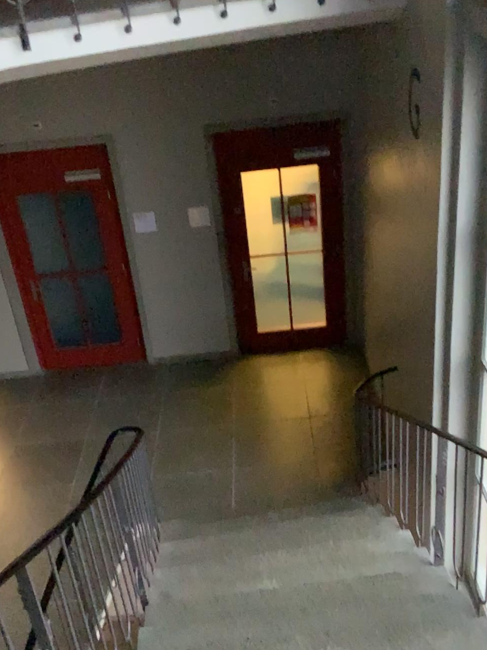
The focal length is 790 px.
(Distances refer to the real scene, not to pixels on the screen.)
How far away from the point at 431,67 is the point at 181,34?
145 centimetres

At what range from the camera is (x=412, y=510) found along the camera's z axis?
4.76 m

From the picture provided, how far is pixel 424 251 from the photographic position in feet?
15.7

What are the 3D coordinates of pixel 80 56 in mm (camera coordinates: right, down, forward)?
(-916, -1499, 4523)

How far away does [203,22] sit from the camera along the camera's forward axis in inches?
183

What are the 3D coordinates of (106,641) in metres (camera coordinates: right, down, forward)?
(-0.53, 1.21, 2.99)

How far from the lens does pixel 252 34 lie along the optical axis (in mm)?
4743

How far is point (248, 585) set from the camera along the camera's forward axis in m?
4.25

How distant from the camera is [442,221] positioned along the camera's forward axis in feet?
14.7

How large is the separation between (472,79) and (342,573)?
2674 millimetres

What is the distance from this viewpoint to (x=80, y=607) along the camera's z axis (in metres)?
2.93

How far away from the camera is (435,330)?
4.72 m

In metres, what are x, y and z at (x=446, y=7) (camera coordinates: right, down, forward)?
(0.99, -1.55, 3.94)

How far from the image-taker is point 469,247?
4.39 m
